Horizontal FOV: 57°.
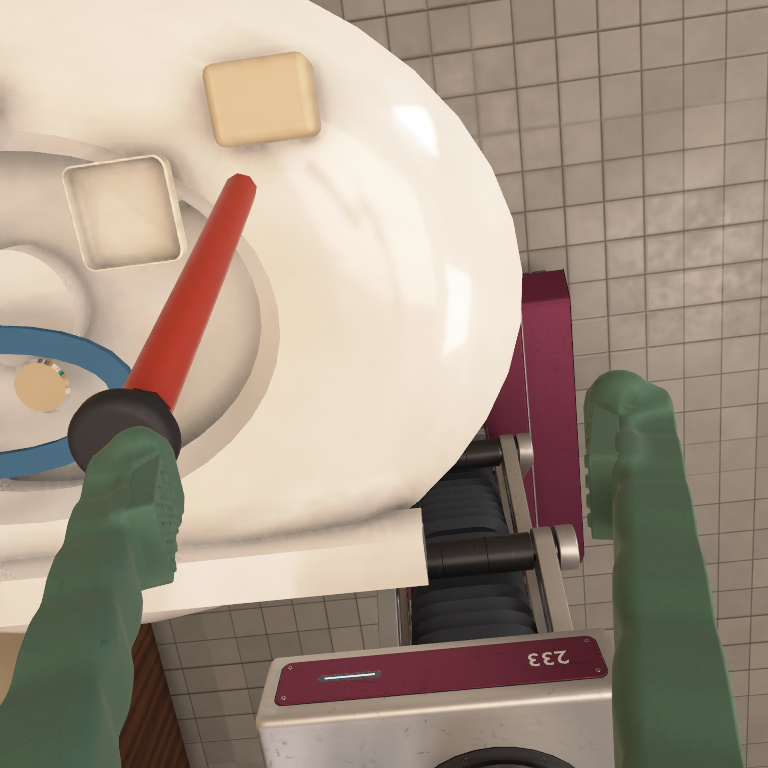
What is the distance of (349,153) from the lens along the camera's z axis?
58.5cm

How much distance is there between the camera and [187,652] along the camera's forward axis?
5.990 ft

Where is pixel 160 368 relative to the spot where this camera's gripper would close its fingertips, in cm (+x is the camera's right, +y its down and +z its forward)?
(-8.2, -2.0, 9.0)

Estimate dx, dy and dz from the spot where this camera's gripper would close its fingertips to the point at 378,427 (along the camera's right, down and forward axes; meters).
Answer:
(-0.004, 0.026, 0.484)

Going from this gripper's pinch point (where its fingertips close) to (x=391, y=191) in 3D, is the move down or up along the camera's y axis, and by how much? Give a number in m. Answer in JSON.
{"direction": "up", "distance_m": 0.176}

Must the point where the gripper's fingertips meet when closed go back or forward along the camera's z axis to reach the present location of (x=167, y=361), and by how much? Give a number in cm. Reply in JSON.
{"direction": "forward", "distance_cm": 9.5}

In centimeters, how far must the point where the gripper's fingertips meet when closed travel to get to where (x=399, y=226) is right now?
45.4

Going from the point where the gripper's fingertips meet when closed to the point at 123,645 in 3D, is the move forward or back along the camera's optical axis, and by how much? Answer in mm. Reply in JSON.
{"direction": "back", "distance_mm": 66}

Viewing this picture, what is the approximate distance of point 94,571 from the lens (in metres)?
0.117

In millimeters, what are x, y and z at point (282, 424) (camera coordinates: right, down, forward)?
(-96, 38, 671)

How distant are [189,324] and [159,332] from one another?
0.014 meters

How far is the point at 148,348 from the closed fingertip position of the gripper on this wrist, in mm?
139

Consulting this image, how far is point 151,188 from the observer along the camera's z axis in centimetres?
59.2

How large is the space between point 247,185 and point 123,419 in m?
0.242

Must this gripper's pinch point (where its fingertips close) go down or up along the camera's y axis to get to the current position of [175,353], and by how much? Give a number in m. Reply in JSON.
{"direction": "up", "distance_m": 0.026}

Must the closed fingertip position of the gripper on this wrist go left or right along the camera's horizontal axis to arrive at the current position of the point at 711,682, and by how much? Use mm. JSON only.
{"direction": "right", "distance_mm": 36}

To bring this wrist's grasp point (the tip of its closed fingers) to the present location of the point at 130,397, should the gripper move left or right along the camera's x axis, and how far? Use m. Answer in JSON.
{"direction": "left", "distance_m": 0.080}

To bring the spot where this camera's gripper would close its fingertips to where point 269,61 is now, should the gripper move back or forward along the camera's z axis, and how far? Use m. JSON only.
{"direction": "forward", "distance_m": 0.352}

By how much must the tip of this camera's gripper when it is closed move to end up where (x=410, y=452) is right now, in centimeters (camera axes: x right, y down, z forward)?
(2.6, 5.0, 49.8)
